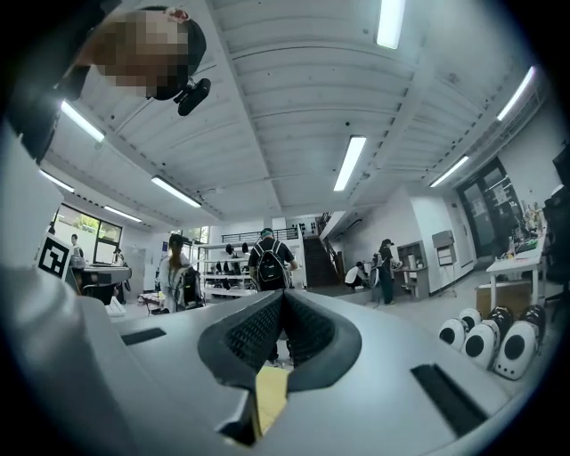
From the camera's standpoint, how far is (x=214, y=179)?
2.340 meters

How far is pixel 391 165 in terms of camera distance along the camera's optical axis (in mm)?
2189

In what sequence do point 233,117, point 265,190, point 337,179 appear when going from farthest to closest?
point 265,190 > point 337,179 > point 233,117

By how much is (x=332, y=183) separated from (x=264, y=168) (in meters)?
1.599

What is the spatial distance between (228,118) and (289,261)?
6.269 feet

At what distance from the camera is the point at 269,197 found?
3.215 meters

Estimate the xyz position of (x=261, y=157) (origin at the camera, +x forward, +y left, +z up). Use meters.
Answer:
(1.789, 0.335, 0.973)

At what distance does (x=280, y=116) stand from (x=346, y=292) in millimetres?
4052

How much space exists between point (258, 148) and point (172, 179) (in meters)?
1.914

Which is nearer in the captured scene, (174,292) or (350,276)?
(174,292)

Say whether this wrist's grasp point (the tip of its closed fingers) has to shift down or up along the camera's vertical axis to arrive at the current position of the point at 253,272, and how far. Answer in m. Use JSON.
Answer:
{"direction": "down", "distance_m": 0.475}

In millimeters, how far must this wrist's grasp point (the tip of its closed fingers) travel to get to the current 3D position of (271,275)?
1292

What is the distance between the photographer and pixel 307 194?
3234 millimetres

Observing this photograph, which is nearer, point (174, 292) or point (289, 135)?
point (174, 292)

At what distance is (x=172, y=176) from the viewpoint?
202.6 centimetres

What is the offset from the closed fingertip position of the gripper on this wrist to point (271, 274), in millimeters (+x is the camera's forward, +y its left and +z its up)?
(1202, 131, -451)

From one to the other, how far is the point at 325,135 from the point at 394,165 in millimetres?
1739

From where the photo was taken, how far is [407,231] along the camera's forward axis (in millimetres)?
2638

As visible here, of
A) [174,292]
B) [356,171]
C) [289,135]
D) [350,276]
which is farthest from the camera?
[350,276]

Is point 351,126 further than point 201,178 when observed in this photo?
No

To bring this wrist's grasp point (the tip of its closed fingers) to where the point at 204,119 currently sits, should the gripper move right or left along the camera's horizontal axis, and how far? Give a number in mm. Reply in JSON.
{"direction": "left", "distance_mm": 976}

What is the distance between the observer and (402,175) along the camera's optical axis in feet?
8.022

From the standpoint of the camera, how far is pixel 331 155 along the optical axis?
80.25 inches

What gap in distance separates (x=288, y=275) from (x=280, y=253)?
0.868 ft

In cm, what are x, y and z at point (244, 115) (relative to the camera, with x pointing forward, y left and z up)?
(115.7, 42.7, 116.3)

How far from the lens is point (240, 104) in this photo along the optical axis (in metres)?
1.038

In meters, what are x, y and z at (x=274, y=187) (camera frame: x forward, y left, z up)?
(2.848, 0.218, 0.817)
